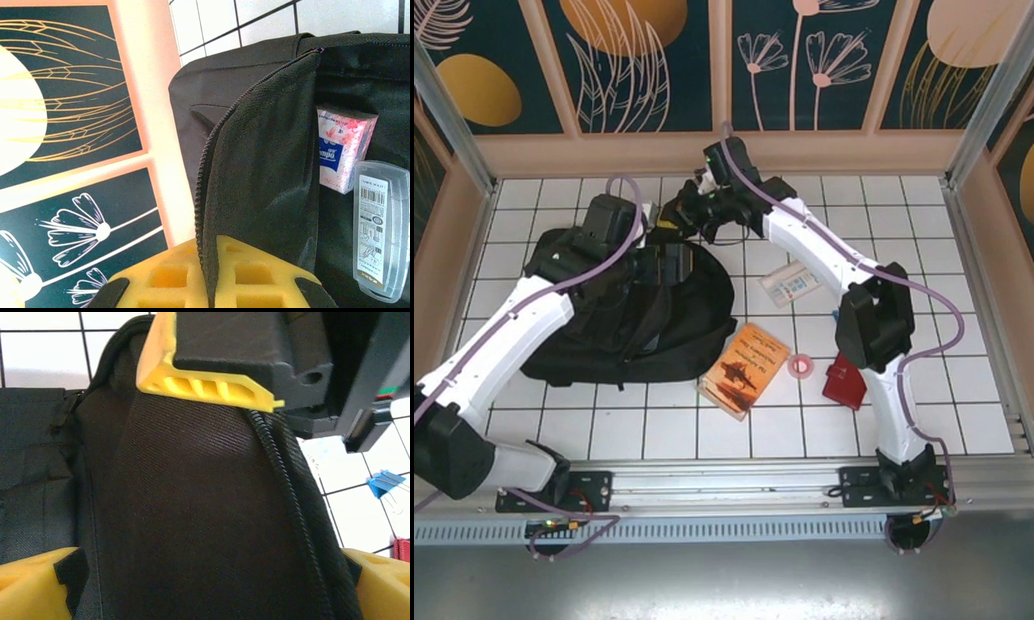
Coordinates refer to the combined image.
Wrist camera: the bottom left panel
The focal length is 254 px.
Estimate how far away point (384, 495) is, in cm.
40.6
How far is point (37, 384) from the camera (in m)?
0.318
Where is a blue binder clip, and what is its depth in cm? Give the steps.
Location: (386, 484)
Edges: (382, 498), (401, 476)
Span in pixels = sqrt((401 - 382)^2 + (498 - 476)^2) = 29 px
Real span ≈ 4.4 cm
Distance from the camera = focal length * real span / span in pixels = 254 * 4.4 / 29 = 38.5 cm
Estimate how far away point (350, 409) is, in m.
0.083
